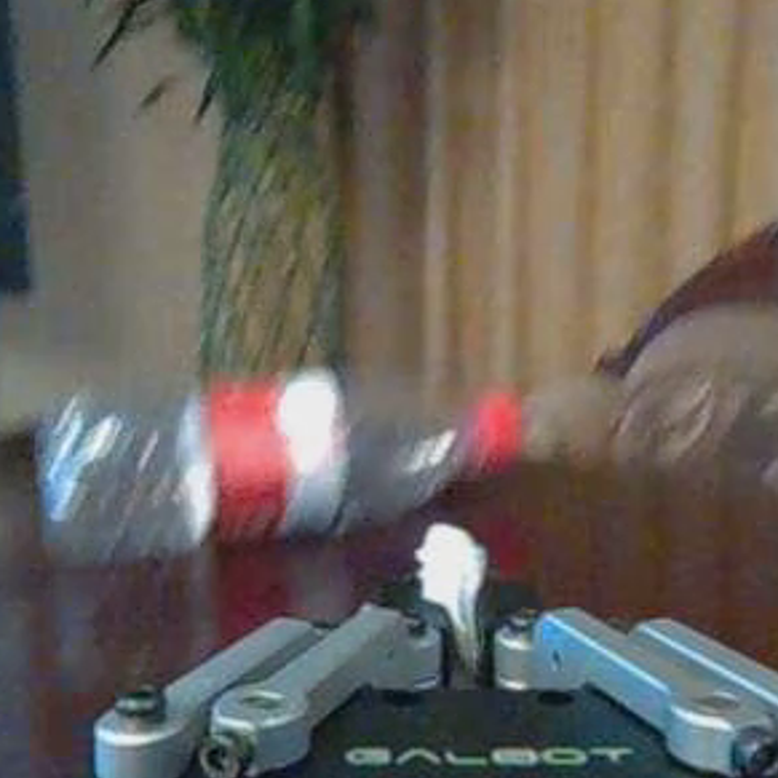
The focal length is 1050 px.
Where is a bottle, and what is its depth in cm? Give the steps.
Position in the image: (292, 455)
Edge pixels: (40, 484), (521, 428)
Size in the image = √((521 − 40)² + (484 − 428)²) = 484 px
Physical size ≈ 21.4 cm
Distance from the camera = focal length × physical size / size in the image = 1050 × 21.4 / 484 = 46.4 cm
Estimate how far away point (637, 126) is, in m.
2.31
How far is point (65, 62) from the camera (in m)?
2.62
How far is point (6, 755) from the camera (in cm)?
28.5
